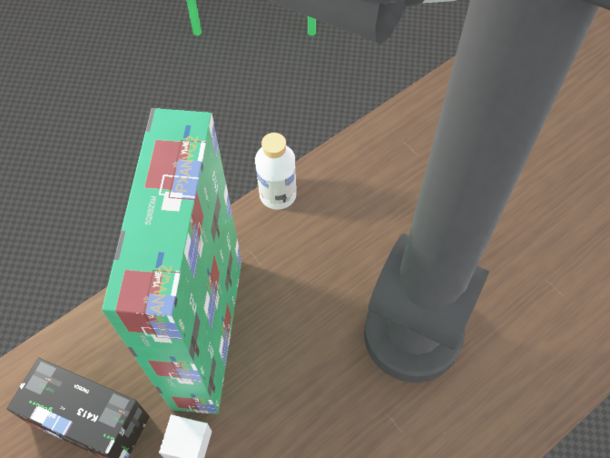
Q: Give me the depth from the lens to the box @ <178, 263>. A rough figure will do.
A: 61 centimetres.
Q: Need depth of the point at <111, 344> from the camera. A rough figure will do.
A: 91 centimetres.
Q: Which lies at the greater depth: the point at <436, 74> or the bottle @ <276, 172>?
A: The point at <436, 74>.
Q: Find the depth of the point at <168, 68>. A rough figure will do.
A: 234 centimetres.
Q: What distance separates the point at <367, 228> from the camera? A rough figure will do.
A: 99 centimetres.
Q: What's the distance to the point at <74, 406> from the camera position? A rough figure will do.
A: 80 centimetres.
